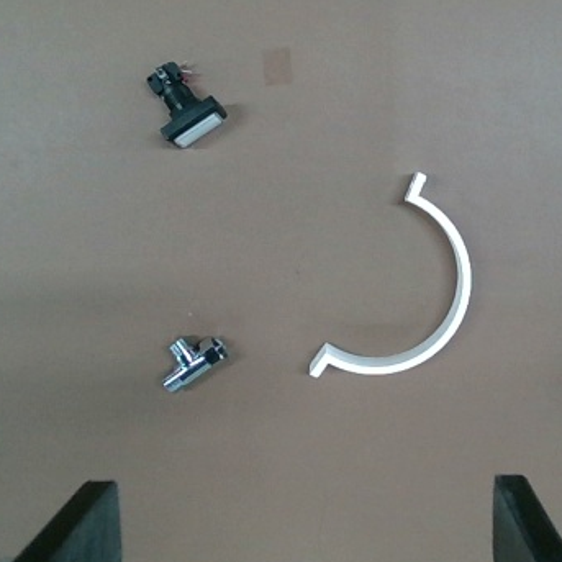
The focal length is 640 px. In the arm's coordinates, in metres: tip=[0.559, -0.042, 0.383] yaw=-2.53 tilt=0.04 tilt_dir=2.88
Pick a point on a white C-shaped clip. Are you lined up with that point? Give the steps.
White C-shaped clip: at (331, 356)
Spot straight below the gripper: (325, 270)
Error right in the picture ≈ 0.003 m
Error up in the picture ≈ -0.072 m
Picture right, in the arm's axes = (cos(yaw), sin(yaw)) = (cos(-2.53), sin(-2.53)) = (-0.819, -0.574)
Picture up, in the arm's axes = (-sin(yaw), cos(yaw)) = (0.574, -0.819)
Move = error right × picture right + error up × picture up = 0.003 × (-0.819, -0.574) + (-0.072) × (0.574, -0.819) = (-0.044, 0.057) m
New position = tip + move = (0.559, -0.042) + (-0.044, 0.057) = (0.515, 0.015) m
Distance to move = √((-0.044)² + 0.057²) = 0.072 m
Lined up (within 0.02 m)? 0.072 ≥ 0.02, so no
